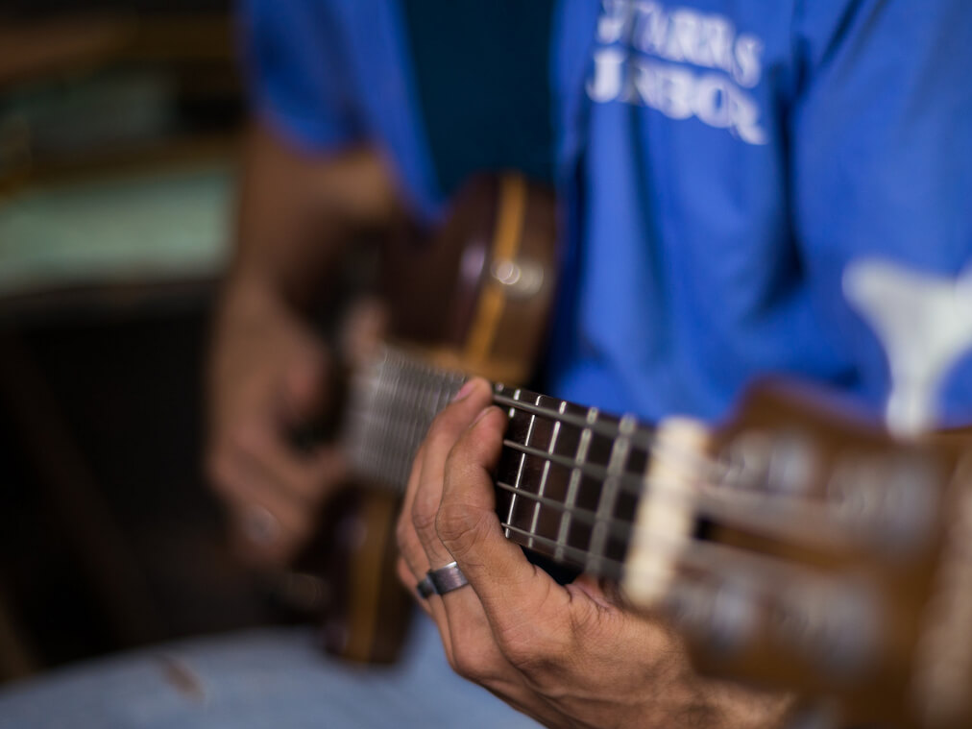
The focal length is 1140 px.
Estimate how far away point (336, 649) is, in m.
0.595
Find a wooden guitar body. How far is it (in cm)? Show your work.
Pixel: (461, 334)
Endpoints: (341, 654), (516, 175)
Size in pixels = √((516 - 341)² + (654 - 175)²) = 510 px
True size ≈ 23.6 cm
Depth = focal length × true size / size in pixels = 1140 × 23.6 / 510 = 52.8 cm
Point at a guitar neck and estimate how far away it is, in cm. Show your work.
Pixel: (535, 467)
Endpoints: (353, 391), (637, 507)
Size in pixels = √((637 - 353)² + (507 - 391)²) = 307 px
True size ≈ 8.6 cm
Depth = focal length × true size / size in pixels = 1140 × 8.6 / 307 = 31.9 cm
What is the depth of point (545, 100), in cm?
52.9
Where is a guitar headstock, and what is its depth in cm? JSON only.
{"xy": [920, 573], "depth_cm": 26.1}
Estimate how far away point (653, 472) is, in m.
0.303
